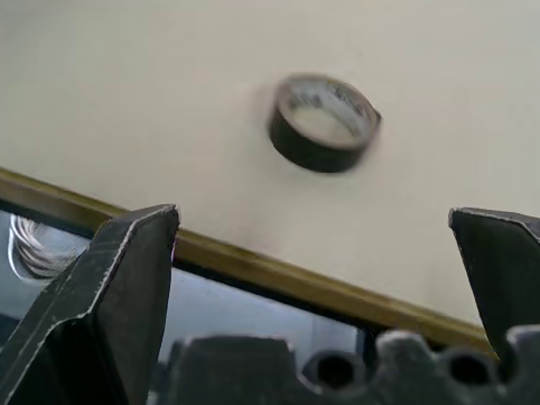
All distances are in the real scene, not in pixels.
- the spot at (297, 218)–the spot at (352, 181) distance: 3.8 cm.
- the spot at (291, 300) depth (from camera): 18.2 cm.
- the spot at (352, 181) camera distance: 21.0 cm.
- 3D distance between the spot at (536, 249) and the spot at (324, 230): 12.0 cm.
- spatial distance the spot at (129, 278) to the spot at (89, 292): 0.8 cm.
